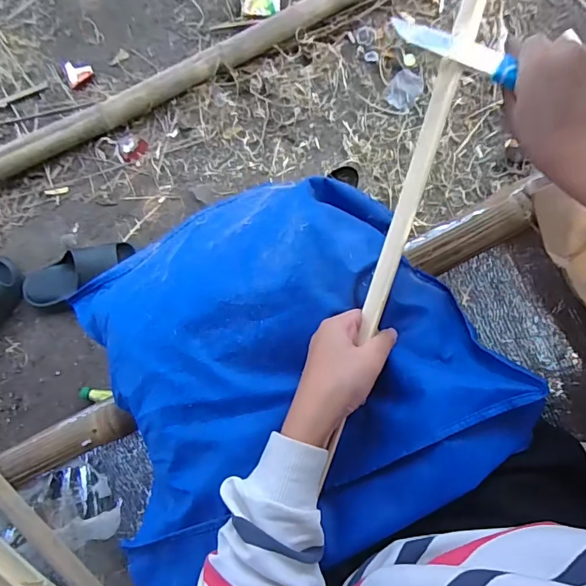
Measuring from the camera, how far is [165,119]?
3.936 ft

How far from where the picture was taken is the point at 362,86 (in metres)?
1.186

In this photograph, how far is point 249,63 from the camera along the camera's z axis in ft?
3.935

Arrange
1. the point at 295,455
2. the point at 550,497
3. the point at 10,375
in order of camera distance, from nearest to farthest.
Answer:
the point at 295,455
the point at 550,497
the point at 10,375

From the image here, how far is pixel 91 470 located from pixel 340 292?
381 mm

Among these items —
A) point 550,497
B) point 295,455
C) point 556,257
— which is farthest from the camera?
point 556,257

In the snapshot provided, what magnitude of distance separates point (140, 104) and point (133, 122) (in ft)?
0.146

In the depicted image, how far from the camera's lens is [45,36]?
1264 mm

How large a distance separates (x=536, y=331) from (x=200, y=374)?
364 mm

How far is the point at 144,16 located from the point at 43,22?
255mm

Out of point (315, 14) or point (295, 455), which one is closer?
point (295, 455)

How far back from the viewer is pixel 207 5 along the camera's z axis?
124.1cm

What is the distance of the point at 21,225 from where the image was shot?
3.854 feet

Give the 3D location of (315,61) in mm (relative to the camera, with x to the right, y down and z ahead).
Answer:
(54, -524, 1194)

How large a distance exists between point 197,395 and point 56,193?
0.971m

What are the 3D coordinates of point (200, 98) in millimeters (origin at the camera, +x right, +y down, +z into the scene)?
(-223, -446, 1204)

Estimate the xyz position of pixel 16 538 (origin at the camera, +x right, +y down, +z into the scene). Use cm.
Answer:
(-34.7, 31.1, 52.3)

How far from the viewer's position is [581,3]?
1163mm

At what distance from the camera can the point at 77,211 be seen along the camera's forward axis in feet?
3.869

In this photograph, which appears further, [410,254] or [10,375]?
[10,375]

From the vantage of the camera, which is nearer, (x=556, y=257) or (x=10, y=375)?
(x=556, y=257)

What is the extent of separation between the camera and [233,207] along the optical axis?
20.10 inches

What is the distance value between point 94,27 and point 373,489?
1.308 metres
